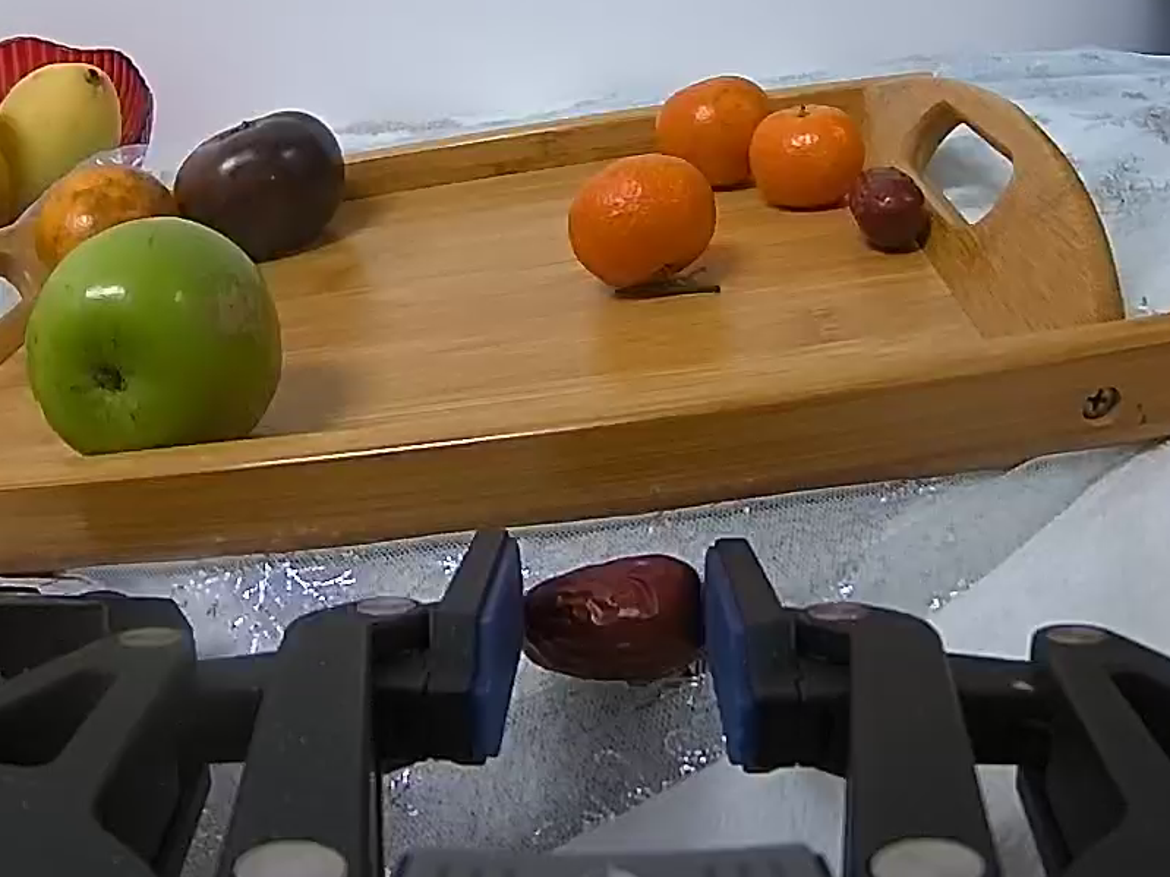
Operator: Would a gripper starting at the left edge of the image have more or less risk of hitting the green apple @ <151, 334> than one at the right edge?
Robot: more
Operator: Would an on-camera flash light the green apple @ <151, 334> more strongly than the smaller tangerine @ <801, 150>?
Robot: yes
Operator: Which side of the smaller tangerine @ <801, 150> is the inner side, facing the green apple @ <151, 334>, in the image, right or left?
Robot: left
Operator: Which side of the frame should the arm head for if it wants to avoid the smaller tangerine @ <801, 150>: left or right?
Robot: left
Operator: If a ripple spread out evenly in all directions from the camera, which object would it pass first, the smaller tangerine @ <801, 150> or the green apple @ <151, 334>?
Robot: the green apple
